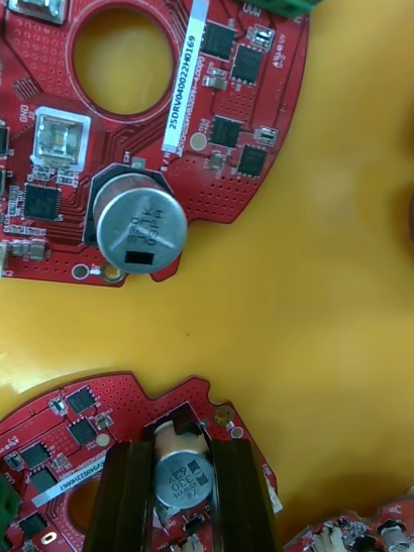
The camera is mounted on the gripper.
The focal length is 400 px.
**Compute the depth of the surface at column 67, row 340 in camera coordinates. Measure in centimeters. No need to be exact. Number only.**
10

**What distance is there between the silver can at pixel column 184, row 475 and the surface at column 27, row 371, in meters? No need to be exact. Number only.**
0.05

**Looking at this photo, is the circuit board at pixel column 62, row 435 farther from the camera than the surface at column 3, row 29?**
yep

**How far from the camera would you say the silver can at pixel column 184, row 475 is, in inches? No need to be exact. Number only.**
4

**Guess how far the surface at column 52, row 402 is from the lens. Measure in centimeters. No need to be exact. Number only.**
10

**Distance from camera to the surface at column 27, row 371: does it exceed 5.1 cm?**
yep

